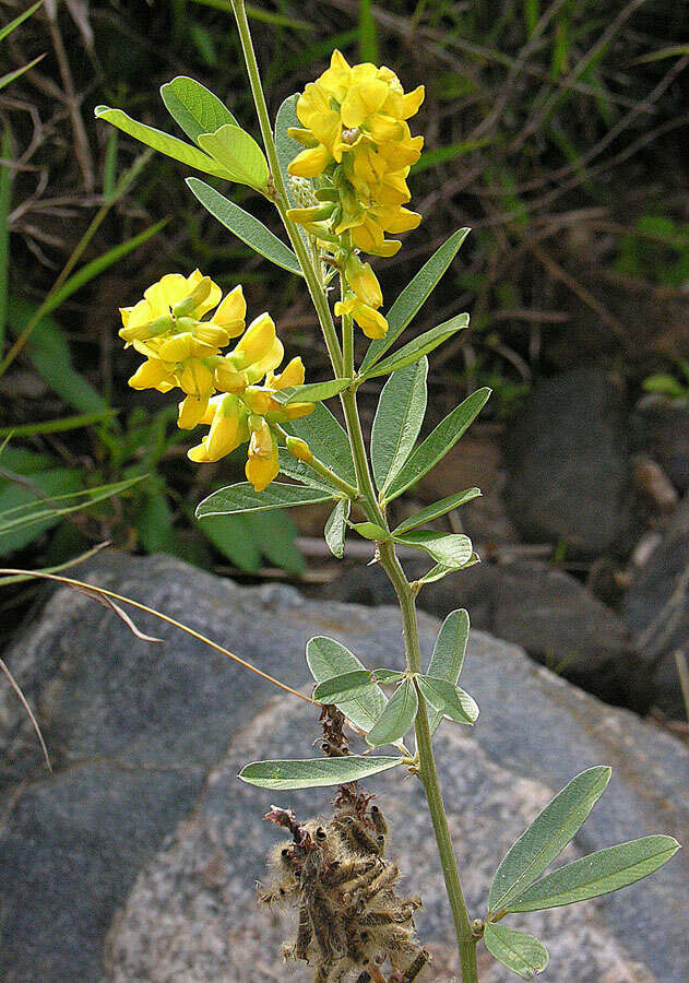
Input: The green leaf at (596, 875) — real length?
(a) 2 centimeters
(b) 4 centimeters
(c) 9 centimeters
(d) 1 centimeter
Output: (b)
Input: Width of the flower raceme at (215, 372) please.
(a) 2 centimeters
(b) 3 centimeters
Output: (b)
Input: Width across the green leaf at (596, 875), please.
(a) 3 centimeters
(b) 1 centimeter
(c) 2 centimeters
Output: (b)
